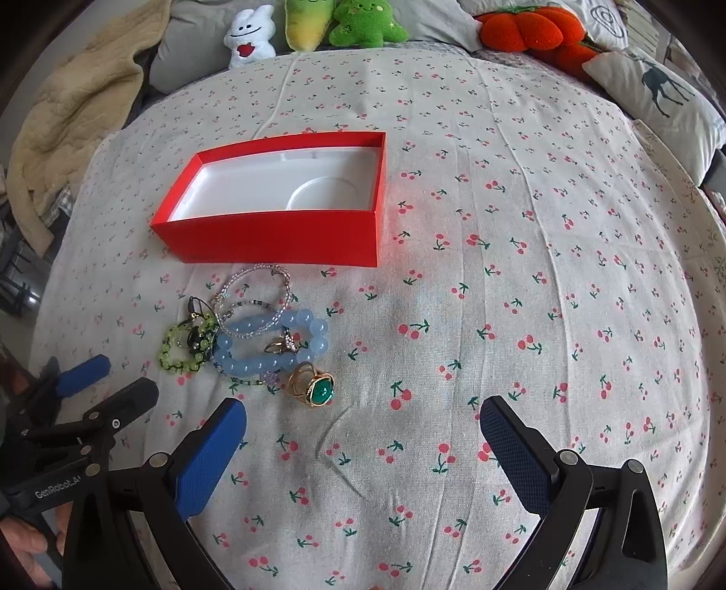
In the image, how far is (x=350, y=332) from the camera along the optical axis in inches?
7.05

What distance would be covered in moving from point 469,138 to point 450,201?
115 millimetres

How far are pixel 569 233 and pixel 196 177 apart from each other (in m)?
0.345

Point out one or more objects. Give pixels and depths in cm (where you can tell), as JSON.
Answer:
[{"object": "open red box", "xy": [276, 236], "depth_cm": 17.3}, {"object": "deer-print pillow", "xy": [658, 91]}, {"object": "light blue bead bracelet", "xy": [262, 365]}, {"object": "green bead bracelet", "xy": [184, 346]}, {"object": "orange plush", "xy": [530, 27]}, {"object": "beige blanket", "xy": [63, 127]}]

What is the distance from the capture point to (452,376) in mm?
162

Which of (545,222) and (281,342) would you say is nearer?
(281,342)

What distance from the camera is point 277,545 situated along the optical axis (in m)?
0.119

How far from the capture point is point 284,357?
17.2cm

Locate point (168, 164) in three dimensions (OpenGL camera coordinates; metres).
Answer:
(-0.277, 0.219, -0.276)

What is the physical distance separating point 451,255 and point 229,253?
6.56 inches

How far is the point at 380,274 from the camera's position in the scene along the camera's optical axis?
19.3 cm

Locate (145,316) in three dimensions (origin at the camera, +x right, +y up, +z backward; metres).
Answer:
(-0.195, 0.003, -0.193)

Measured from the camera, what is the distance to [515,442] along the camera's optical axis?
0.248ft

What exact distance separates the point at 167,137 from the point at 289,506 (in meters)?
0.540

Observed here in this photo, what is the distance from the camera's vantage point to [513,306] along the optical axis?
0.572 ft

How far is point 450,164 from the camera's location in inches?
8.98

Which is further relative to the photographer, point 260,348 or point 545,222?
point 545,222
